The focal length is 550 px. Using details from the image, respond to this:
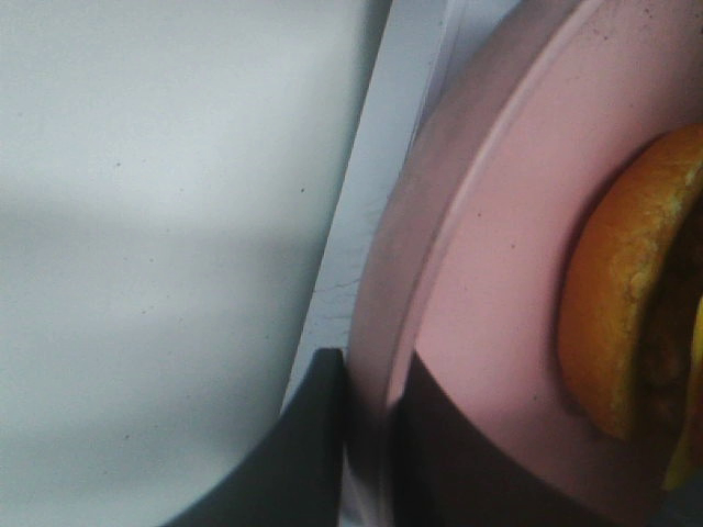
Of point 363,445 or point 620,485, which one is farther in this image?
point 620,485

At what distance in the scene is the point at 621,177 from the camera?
15.4cm

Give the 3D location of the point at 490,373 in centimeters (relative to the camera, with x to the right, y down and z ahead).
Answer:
(3.7, 3.5, 14.6)

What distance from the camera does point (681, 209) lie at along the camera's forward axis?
142 mm

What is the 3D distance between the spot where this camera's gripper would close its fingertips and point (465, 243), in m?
0.04

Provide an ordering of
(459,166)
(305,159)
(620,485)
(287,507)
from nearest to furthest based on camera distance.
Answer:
(287,507)
(459,166)
(620,485)
(305,159)

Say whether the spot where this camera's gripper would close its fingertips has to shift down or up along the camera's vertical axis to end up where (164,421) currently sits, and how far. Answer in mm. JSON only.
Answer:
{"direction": "down", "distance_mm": 32}

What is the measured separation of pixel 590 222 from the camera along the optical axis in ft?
0.51

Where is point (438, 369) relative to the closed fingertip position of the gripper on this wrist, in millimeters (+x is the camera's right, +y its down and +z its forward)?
(21, -1, 13)

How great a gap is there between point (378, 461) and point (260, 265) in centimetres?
12.6

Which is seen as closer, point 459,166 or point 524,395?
point 459,166

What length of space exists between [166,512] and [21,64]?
0.16 m

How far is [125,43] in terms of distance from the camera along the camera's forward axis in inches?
6.41

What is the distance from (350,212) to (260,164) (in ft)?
0.12

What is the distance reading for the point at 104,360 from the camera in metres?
0.18

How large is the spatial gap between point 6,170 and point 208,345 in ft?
0.29

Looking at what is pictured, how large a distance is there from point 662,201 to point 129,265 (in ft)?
0.52

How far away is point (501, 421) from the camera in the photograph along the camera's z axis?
151 millimetres

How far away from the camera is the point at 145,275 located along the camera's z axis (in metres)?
0.18

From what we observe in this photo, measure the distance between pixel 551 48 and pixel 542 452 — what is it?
0.12 m

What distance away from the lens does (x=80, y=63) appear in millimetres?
157

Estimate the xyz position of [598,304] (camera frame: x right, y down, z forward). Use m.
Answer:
(0.067, 0.017, 0.151)

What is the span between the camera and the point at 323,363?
4.16 inches

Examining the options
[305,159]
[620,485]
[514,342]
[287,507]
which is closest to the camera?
[287,507]

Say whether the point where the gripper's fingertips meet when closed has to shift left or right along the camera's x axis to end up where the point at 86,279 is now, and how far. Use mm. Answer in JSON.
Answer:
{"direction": "left", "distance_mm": 82}

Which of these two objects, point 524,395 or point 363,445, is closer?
point 363,445

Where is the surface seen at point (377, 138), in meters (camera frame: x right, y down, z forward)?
(0.008, -0.035, 0.185)
